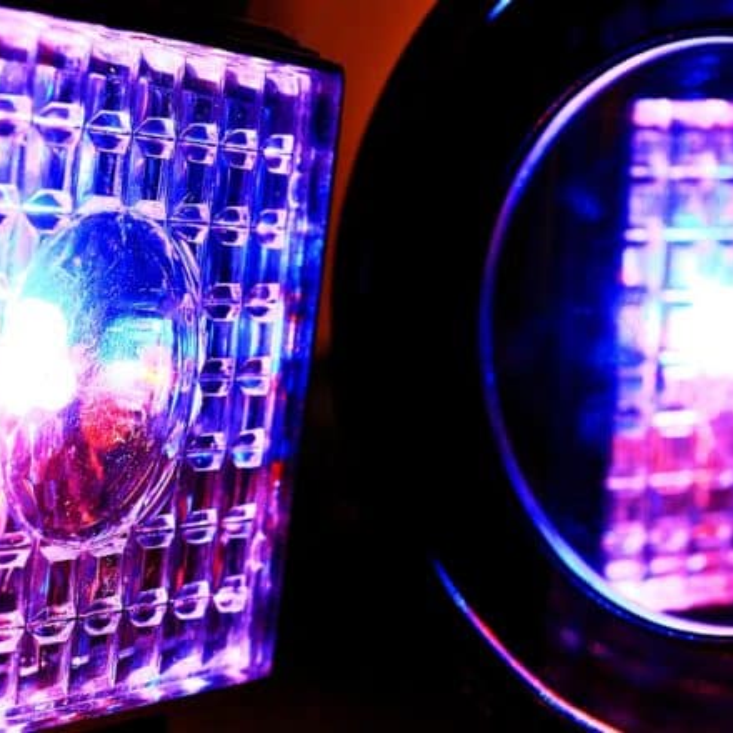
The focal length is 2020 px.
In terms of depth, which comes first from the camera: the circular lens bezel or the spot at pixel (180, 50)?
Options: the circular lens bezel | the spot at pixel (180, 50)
the spot at pixel (180, 50)
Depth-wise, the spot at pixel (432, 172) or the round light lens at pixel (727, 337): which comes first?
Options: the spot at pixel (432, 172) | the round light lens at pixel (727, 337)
the spot at pixel (432, 172)
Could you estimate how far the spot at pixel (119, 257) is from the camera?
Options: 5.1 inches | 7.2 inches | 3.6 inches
7.2 inches
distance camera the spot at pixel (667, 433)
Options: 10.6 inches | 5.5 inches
10.6 inches
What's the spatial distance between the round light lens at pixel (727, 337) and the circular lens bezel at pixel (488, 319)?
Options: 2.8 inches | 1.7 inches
1.7 inches
